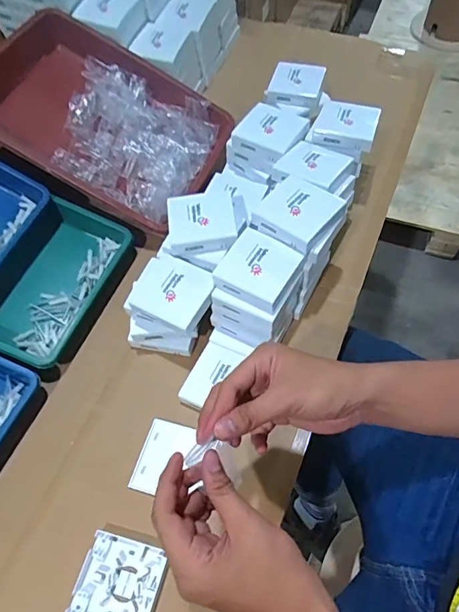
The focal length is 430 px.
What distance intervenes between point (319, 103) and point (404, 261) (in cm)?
91.2

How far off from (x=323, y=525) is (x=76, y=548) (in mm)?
634

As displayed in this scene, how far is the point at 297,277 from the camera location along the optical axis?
0.536m

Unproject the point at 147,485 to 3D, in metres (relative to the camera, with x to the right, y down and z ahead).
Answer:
(-0.096, 0.212, 0.497)

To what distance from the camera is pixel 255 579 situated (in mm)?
279

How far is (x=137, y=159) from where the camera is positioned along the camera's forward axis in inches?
27.81

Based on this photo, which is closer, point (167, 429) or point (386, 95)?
point (167, 429)

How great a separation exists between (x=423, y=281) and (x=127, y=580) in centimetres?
135.1

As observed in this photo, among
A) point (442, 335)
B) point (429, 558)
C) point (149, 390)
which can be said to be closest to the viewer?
point (429, 558)

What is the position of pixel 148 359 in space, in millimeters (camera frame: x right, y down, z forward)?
(-108, 75, 588)

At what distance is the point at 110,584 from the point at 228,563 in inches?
9.48

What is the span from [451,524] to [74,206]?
2.042ft

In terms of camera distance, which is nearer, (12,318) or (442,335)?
(12,318)

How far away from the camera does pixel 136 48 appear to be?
73.5 cm

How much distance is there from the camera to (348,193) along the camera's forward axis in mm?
630

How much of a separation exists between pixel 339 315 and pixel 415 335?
90.1 centimetres

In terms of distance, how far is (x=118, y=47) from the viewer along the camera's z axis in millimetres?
733

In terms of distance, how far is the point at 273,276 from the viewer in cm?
51.6

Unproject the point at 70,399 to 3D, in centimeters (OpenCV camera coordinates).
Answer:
(-20.7, 12.5, 57.0)

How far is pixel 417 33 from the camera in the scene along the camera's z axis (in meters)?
1.914

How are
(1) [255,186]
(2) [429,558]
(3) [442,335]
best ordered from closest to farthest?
1. (2) [429,558]
2. (1) [255,186]
3. (3) [442,335]

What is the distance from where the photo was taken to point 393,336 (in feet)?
4.513
